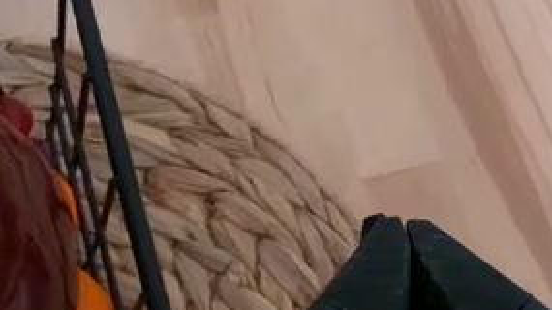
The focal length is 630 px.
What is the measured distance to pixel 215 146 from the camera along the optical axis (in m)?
0.292

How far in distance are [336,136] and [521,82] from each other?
12.0 centimetres

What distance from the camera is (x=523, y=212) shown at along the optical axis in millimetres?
319

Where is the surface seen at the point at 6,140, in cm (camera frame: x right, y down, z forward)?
(-5.1, -0.3, 12.6)

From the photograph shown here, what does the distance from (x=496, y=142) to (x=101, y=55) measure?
0.775ft

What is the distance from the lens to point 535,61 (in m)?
0.354

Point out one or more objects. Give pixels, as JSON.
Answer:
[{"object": "basket", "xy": [107, 150]}]

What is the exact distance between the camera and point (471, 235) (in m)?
0.309

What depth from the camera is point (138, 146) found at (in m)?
0.286

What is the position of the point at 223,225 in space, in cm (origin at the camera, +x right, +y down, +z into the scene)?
(-2.2, 3.0, 27.8)

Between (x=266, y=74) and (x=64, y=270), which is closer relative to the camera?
(x=64, y=270)

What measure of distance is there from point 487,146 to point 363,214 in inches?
3.24

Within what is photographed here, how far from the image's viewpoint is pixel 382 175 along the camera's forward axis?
1.027 feet

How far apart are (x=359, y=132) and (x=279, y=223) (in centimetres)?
6.9

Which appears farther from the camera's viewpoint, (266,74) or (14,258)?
(266,74)

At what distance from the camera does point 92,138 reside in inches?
11.21

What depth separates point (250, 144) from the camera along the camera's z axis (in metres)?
0.296

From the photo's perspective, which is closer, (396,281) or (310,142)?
(396,281)
